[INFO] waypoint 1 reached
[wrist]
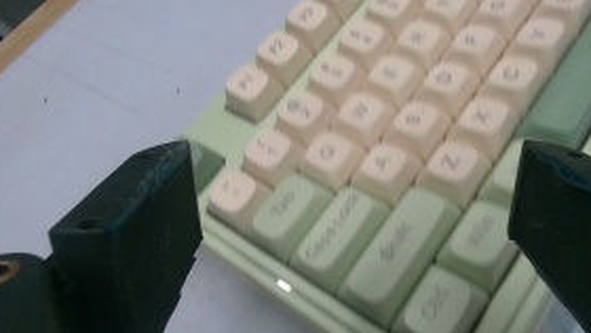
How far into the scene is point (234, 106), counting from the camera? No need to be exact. The camera is 18 centimeters from point (234, 106).
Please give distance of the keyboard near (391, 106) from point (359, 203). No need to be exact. 4 centimeters
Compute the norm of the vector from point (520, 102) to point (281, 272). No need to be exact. Somewhere around 9 centimeters.
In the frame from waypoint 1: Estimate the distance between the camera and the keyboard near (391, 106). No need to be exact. Somewhere near 16 centimeters.
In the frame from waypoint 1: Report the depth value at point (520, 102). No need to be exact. That's 14 centimeters.
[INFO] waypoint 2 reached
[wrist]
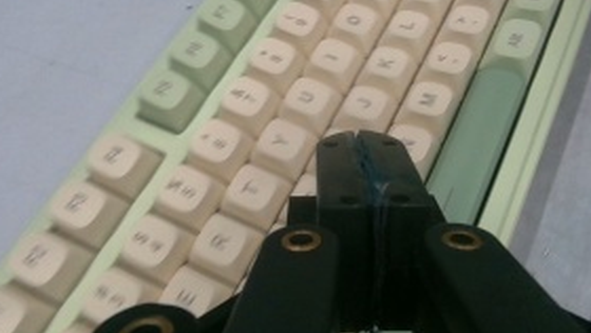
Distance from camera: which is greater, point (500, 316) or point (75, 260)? Point (75, 260) is the farther one.
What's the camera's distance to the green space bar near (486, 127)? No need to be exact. 14 centimeters, roughly.
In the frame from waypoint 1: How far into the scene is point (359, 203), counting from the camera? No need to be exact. 14 centimeters or so.
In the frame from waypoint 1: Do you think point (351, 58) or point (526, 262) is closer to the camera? Point (526, 262) is the nearer one.
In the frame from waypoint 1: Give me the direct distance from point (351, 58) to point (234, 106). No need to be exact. It comes to 5 centimeters.
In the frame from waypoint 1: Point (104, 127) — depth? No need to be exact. Maybe 27 centimeters.
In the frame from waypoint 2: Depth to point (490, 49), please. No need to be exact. Looks like 16 centimeters.
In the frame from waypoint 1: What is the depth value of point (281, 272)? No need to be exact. Roughly 14 centimeters from the viewpoint.
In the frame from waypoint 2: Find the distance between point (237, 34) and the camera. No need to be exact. The camera is 18 centimeters from point (237, 34).
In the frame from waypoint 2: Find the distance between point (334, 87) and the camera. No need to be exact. I'd estimate 16 centimeters.
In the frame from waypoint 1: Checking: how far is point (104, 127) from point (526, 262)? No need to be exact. About 23 centimeters, straight-line.
